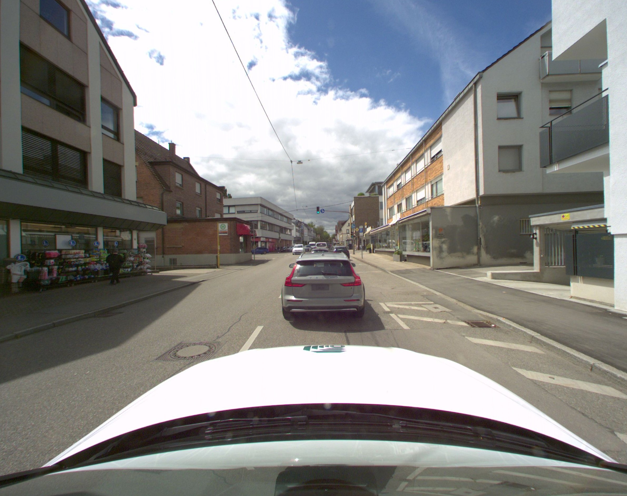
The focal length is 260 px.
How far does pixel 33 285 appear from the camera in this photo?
30.3ft

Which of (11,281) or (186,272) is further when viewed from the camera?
(186,272)

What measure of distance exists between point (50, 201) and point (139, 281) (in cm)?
459

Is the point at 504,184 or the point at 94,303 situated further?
the point at 504,184

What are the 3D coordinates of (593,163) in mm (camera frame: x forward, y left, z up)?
(6209, -7050, 2094)

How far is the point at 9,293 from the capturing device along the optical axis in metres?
8.73

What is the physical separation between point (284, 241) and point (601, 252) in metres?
74.8

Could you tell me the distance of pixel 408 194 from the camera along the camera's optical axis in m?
26.1

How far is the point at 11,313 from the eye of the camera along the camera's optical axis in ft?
22.3

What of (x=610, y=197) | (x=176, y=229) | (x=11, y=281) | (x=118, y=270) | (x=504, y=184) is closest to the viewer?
(x=610, y=197)

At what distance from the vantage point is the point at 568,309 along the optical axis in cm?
539

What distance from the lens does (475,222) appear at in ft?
45.0

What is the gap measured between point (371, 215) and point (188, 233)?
36.7 m

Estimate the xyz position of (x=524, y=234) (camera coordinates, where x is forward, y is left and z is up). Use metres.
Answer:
(13.56, -11.51, 0.73)

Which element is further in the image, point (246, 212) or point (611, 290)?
point (246, 212)

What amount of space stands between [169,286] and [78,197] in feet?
16.0

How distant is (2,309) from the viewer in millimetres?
7062

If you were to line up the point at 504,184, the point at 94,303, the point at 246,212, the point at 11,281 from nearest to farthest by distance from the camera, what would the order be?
the point at 94,303 < the point at 11,281 < the point at 504,184 < the point at 246,212

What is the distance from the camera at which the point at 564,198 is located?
13.5m

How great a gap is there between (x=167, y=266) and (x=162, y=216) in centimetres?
1009

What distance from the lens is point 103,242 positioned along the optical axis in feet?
41.9

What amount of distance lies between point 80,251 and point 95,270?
1116 mm

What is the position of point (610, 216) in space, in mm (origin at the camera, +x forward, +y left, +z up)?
(5251, -6326, 660)
